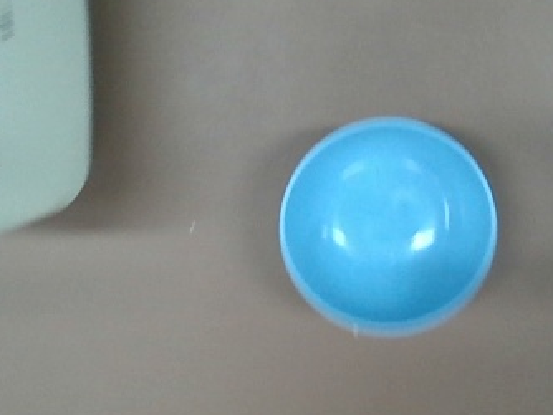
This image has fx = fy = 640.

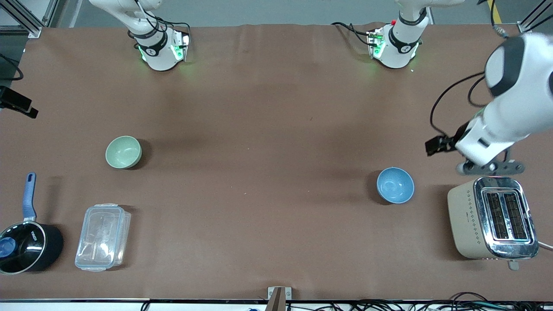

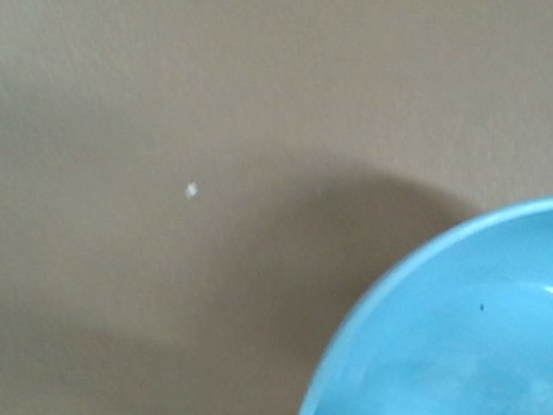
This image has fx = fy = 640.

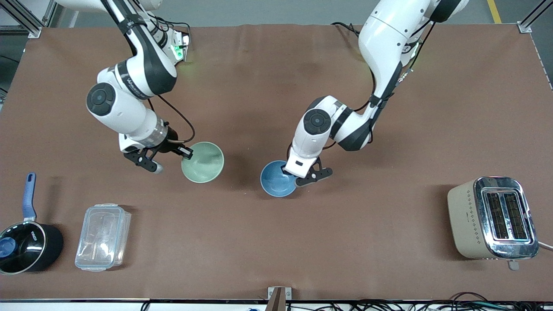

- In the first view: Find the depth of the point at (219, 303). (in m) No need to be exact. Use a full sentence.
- The z-distance from the camera to the point at (219, 303) is 0.47m.
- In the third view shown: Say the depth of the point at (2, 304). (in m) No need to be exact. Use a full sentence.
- The point at (2, 304) appears at a camera distance of 0.21m.
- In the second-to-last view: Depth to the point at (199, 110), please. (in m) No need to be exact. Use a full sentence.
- Measured from the camera, the point at (199, 110) is 0.21m away.
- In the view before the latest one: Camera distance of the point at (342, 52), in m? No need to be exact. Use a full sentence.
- From where the picture was taken, the point at (342, 52) is about 0.21m away.
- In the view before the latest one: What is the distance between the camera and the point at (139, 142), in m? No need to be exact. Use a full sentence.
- The point at (139, 142) lies at roughly 0.21m from the camera.
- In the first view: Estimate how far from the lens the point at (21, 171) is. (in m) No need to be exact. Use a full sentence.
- From where the picture was taken, the point at (21, 171) is about 0.36m away.
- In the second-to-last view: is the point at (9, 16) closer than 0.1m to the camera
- no
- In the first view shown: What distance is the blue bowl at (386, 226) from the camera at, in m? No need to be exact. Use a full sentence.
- The distance from the camera to the blue bowl at (386, 226) comes out to 0.43m.
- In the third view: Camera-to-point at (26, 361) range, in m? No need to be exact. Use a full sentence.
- Seen from the camera, the point at (26, 361) lies at a depth of 0.21m.
